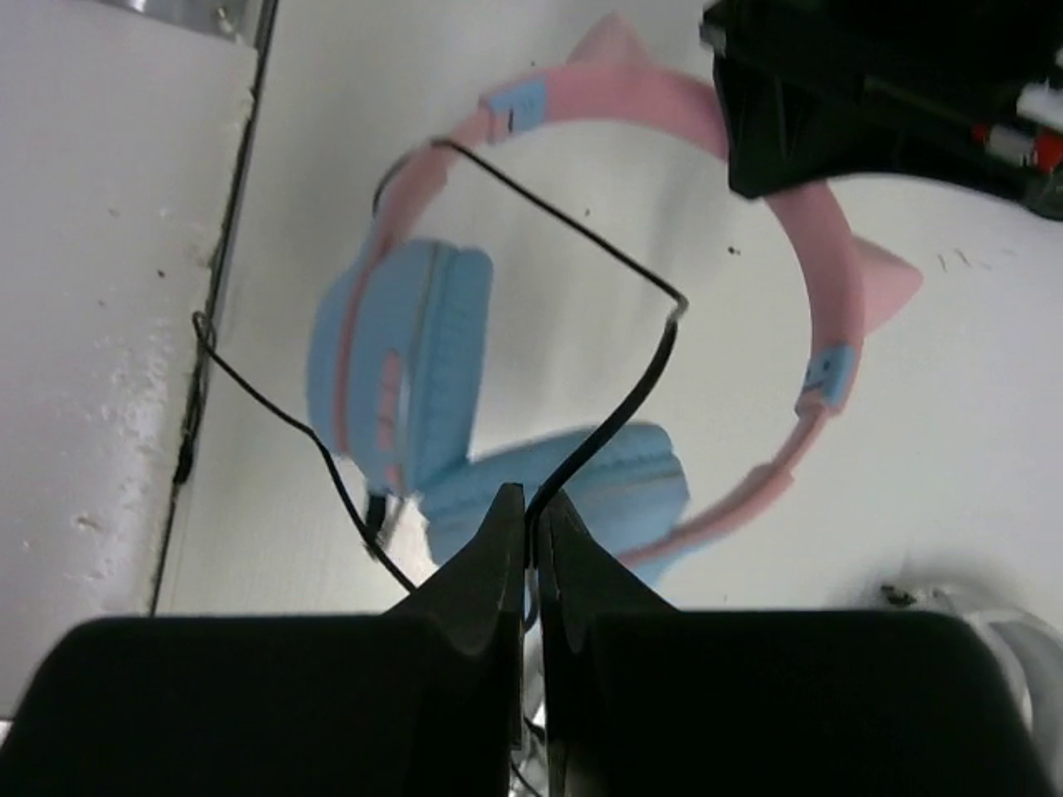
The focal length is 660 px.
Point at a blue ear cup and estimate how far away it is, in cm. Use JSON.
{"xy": [416, 349], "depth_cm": 20.1}
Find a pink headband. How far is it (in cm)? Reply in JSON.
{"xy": [610, 82], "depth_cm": 25.0}
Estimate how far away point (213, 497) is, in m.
0.392
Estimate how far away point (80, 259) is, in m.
0.365
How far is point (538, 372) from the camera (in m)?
0.420
